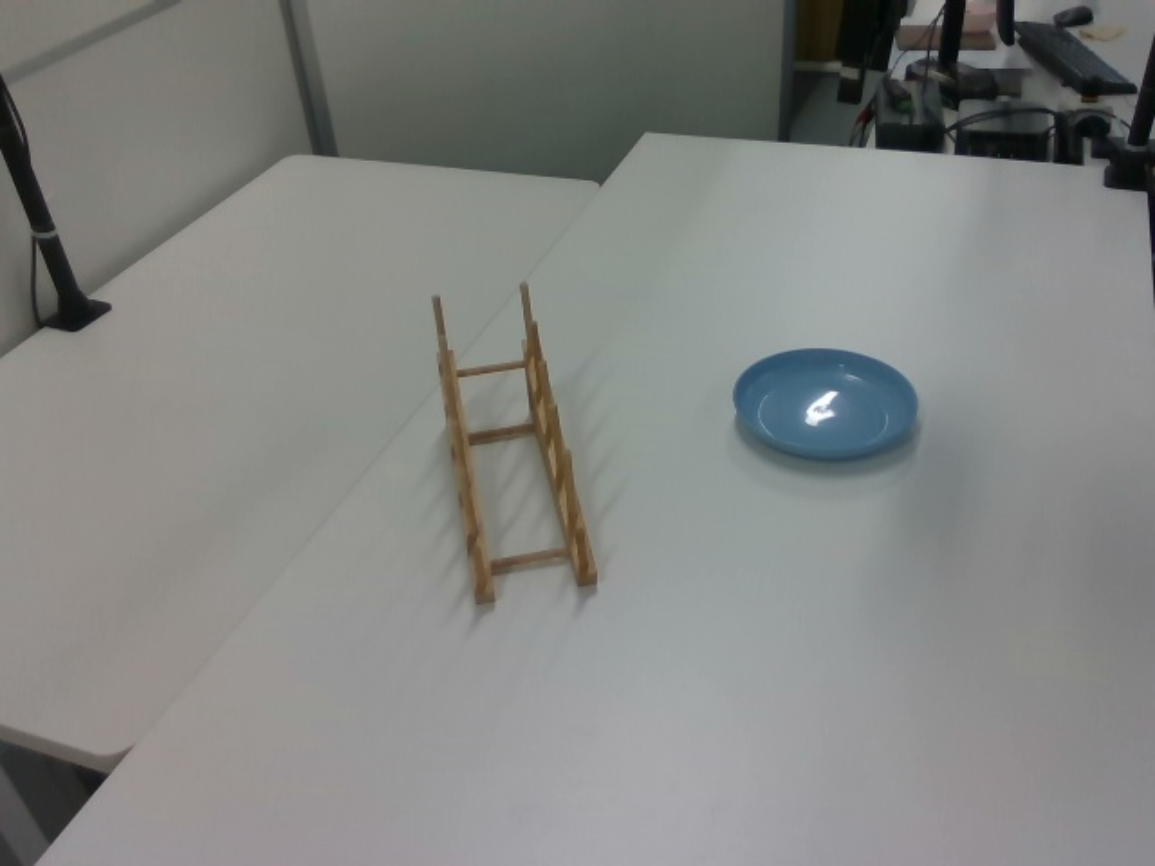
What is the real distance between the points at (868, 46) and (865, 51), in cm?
1.6
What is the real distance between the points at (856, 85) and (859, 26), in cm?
6.1
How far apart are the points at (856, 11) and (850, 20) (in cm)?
1.2
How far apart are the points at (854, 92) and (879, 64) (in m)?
0.10
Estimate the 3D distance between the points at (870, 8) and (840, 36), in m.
0.04
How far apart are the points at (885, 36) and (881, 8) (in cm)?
8.3
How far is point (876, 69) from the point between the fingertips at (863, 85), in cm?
4.3
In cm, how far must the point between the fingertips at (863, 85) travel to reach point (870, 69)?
4.3
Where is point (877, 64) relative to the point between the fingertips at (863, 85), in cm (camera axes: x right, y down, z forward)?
2.1, -2.9, 2.5
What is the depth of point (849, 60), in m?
0.98
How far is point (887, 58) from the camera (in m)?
1.08
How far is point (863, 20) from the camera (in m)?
0.96
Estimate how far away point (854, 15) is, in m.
0.96
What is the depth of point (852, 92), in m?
1.01
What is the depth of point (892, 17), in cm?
104.1
